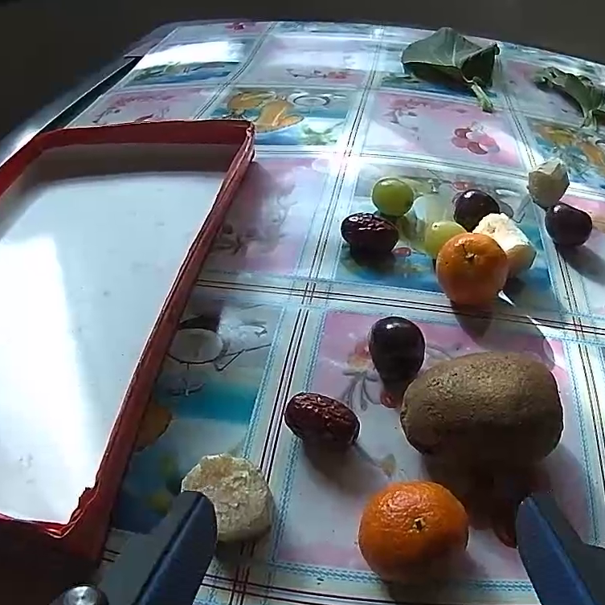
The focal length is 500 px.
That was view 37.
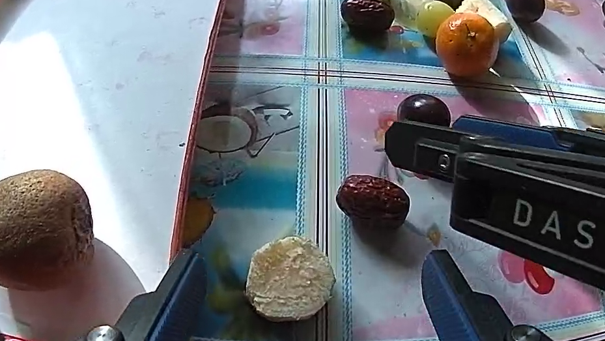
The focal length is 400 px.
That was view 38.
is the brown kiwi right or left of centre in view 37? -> right
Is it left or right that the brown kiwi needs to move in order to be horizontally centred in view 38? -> right
